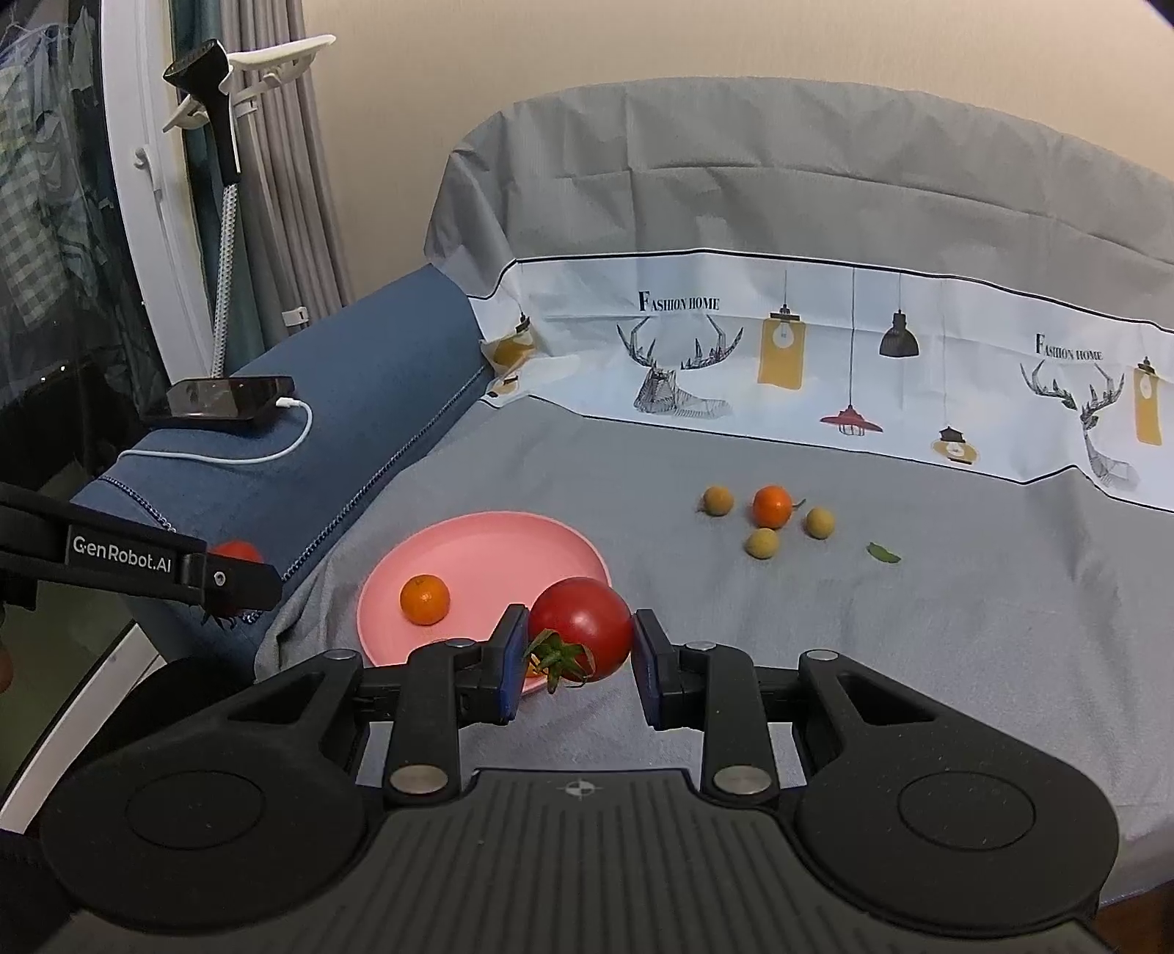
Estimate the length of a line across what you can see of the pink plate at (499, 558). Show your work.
Actual size ≈ 19.8 cm
Opposite edges: (357, 627), (575, 530)
Size in the image = √((575 − 357)² + (627 − 530)²) = 239 px
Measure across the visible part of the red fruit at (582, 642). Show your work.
Actual size ≈ 2.8 cm
Opposite edges: (566, 579), (592, 681)
Size in the image = √((592 − 566)² + (681 − 579)²) = 105 px
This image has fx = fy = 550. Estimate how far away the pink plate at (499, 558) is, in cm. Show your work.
Depth = focal length × actual size ÷ size in the image = 550 × 19.8 ÷ 239 = 45.6 cm
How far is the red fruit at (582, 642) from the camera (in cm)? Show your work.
Depth = focal length × actual size ÷ size in the image = 550 × 2.8 ÷ 105 = 14.7 cm
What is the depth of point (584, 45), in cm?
70.6
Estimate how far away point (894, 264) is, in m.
0.624
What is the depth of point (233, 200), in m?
0.668
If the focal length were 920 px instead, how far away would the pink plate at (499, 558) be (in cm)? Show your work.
Depth = focal length × actual size ÷ size in the image = 920 × 19.8 ÷ 239 = 76.2 cm
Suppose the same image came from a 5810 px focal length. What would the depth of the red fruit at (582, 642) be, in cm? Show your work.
Depth = focal length × actual size ÷ size in the image = 5810 × 2.8 ÷ 105 = 154.9 cm
